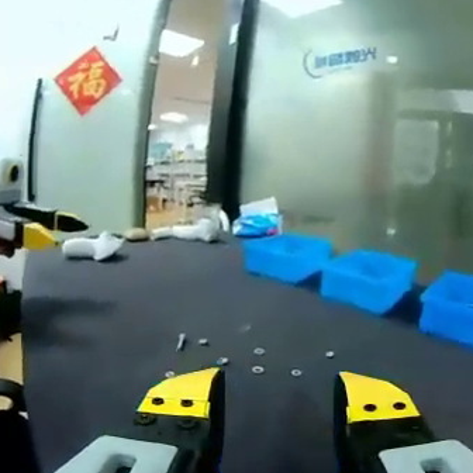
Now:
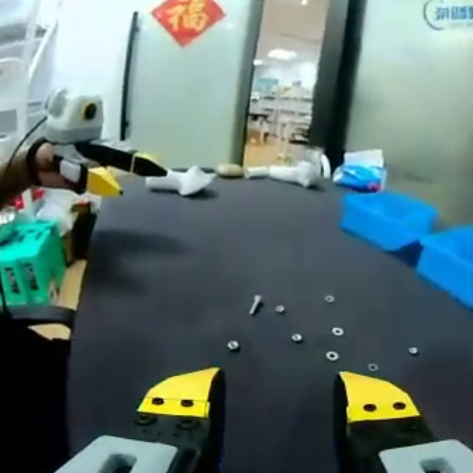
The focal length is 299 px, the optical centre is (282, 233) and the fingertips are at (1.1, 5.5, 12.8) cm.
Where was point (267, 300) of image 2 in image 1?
[190, 336]
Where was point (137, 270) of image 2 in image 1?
[69, 330]
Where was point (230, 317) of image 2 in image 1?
[161, 354]
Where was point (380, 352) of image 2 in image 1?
[301, 360]
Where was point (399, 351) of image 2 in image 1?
[317, 356]
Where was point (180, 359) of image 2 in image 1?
[127, 397]
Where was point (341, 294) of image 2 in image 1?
[256, 323]
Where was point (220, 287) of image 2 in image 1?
[148, 333]
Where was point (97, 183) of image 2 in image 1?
[34, 238]
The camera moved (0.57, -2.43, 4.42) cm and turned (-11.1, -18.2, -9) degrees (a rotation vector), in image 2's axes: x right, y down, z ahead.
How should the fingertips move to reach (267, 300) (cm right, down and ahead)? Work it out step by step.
Same point in image 1: (190, 336)
Lens distortion: too large to triangulate
Depth ≈ 29.7 cm
Right of the camera = (x - centre x) × depth / focal length = (267 - 282) × 29.7 / 299 = -1.5 cm
Down from the camera = (y - centre y) × depth / focal length = (300 - 233) × 29.7 / 299 = 6.7 cm
Offset = (right, down, depth) - fingertips = (-1.5, 6.7, 29.7) - (1.1, 5.5, 12.8) = (-2.6, 1.2, 16.9) cm
Between the fingers? no
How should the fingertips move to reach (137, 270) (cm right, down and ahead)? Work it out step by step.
Same point in image 1: (69, 330)
Lens distortion: too large to triangulate
Depth ≈ 30.7 cm
Right of the camera ≈ -16.4 cm
Down from the camera ≈ 4.3 cm
Offset = (right, down, depth) - fingertips = (-16.4, 4.3, 30.7) - (1.1, 5.5, 12.8) = (-17.5, -1.2, 17.9) cm
Between the fingers? no
